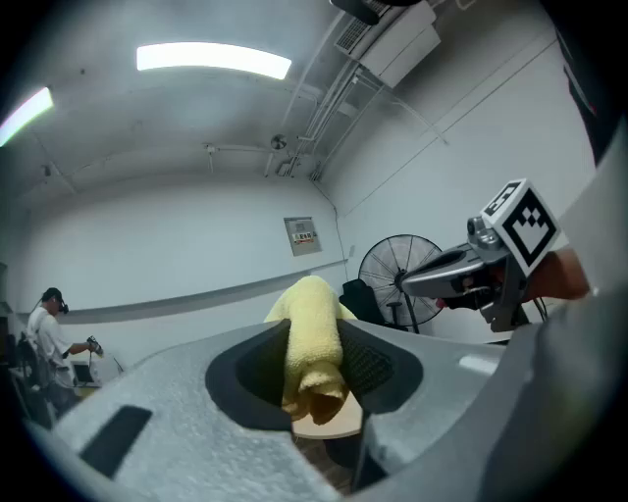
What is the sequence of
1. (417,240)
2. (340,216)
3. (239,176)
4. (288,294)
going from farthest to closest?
(340,216) → (239,176) → (417,240) → (288,294)

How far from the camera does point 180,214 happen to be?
1304 mm

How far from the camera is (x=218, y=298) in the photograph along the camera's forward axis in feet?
4.47

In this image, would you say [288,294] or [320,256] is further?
[320,256]

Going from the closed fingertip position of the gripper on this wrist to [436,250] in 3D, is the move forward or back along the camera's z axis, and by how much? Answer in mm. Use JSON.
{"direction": "forward", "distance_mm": 810}

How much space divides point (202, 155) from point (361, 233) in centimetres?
234.6

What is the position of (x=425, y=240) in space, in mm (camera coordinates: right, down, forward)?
(841, -67, 970)

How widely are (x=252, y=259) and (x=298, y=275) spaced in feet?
2.05

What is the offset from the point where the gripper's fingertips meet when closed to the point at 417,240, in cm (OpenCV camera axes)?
(78.7, -12.2, 89.9)

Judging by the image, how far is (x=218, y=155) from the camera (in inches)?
58.98

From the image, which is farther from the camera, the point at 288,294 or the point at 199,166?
the point at 199,166

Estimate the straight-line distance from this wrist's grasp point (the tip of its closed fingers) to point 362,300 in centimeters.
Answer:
195.1

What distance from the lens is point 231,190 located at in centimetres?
169.9

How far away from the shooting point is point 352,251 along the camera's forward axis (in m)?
2.15

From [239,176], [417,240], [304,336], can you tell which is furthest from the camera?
[239,176]

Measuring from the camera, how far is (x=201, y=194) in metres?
1.49

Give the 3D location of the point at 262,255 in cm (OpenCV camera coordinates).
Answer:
(-59.2, 6.7, 164.5)

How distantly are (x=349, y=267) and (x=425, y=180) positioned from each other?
1481 mm

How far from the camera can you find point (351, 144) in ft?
6.03

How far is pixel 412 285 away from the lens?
162mm

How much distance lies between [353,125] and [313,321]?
248.6 centimetres

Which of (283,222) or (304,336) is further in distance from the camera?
(283,222)

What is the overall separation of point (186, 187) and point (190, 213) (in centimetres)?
38.9

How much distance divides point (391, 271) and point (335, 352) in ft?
4.18

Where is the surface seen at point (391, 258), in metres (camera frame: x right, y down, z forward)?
(0.638, 0.073, 1.151)

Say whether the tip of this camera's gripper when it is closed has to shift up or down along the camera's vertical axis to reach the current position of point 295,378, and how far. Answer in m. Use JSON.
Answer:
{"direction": "down", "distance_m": 0.020}

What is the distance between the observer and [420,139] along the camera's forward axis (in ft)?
3.74
